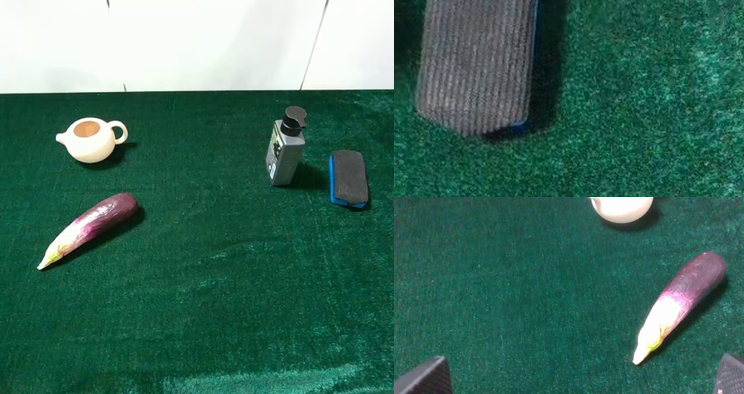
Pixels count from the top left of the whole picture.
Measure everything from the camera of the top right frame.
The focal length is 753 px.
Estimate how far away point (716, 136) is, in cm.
37.6
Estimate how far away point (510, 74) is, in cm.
36.3
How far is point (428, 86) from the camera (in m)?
0.370
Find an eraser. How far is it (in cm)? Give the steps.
Position in the image: (479, 14)
Opposite edges: (426, 8), (536, 18)
Size in pixels = √((536 - 426)² + (18 - 8)²) = 110 px
Physical size ≈ 5.4 cm
Distance from the camera = focal length × physical size / size in pixels = 753 × 5.4 / 110 = 37.0 cm
